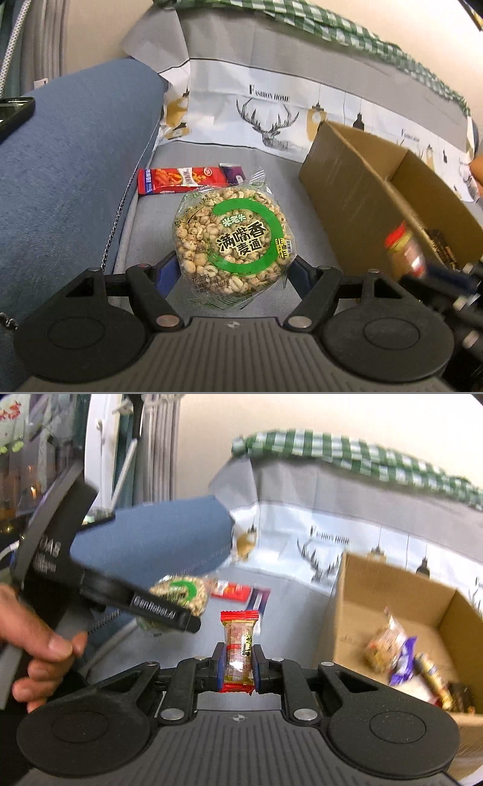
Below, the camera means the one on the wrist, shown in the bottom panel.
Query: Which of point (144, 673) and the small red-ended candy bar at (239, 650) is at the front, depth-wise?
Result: Point (144, 673)
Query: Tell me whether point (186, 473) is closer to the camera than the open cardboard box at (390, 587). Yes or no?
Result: No
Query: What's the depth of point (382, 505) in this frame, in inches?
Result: Approx. 21.3 in
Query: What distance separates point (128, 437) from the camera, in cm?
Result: Approx. 62.6 cm
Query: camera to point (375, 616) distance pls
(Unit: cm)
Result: Approx. 39.8 cm
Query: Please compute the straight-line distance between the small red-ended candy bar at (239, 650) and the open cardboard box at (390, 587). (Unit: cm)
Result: Approx. 38.8 cm
